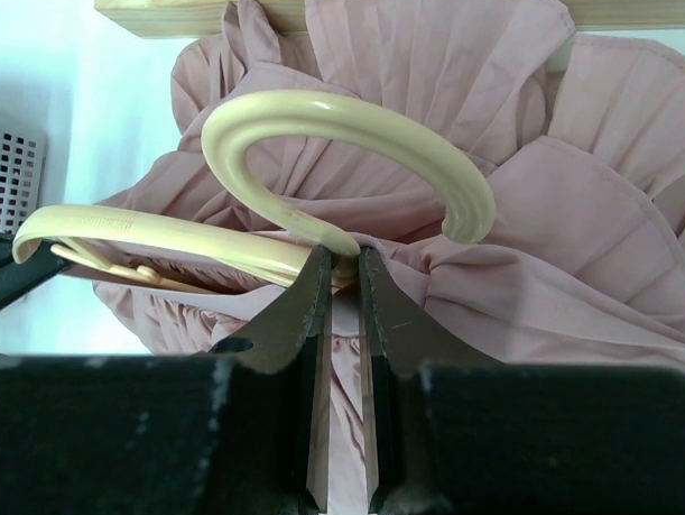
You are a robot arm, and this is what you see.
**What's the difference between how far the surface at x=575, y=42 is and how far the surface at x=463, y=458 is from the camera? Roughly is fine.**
The surface at x=575, y=42 sits deeper in the scene than the surface at x=463, y=458, by 23 cm.

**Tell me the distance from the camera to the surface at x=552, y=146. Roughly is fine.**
From the viewpoint of this photo, the surface at x=552, y=146 is 27 cm away.

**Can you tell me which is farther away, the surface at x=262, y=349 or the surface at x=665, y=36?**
From the camera's viewpoint, the farther of the surface at x=262, y=349 and the surface at x=665, y=36 is the surface at x=665, y=36.

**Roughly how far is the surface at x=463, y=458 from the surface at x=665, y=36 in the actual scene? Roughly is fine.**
Between the surface at x=463, y=458 and the surface at x=665, y=36, the distance is 32 cm.

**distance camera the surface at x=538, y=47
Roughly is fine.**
Seen from the camera, the surface at x=538, y=47 lies at a depth of 27 cm.

